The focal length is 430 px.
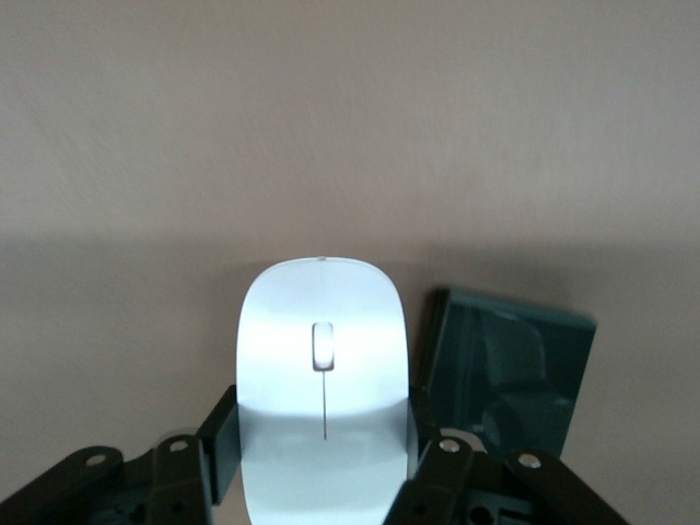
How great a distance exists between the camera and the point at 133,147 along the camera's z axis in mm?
170

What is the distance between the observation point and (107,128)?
0.168 m

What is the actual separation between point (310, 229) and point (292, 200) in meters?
0.014

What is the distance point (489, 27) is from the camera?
178mm

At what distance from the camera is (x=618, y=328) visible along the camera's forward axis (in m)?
0.200

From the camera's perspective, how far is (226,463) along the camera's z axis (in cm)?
13.7

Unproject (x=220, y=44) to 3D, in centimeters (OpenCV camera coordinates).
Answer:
(-5.3, -8.9, 16.9)

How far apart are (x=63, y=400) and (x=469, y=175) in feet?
0.654

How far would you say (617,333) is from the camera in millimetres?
200

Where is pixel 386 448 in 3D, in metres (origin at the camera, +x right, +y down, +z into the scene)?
(0.011, 0.060, 0.139)

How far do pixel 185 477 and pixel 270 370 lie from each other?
4.2 centimetres

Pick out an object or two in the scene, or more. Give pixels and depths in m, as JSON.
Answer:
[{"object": "small white oval mouse", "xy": [323, 372], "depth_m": 0.136}]

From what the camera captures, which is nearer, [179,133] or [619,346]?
[179,133]

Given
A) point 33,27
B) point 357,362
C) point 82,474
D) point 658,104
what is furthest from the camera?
point 658,104

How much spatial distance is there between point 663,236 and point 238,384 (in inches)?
7.83

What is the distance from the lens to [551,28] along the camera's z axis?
0.593ft

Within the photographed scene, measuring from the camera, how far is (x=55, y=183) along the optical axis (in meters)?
0.169

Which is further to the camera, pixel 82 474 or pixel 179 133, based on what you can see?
pixel 179 133
